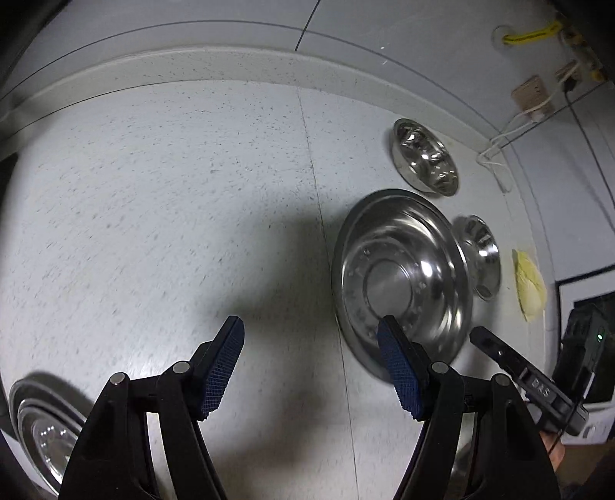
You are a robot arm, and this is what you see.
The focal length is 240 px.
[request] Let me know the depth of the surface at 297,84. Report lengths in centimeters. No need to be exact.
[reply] Roughly 25 centimeters.
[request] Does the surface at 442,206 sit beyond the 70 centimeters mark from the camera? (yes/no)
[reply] No.
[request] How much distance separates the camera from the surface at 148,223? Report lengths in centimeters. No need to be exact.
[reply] Roughly 16 centimeters.
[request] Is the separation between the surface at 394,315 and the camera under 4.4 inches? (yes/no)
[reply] No.
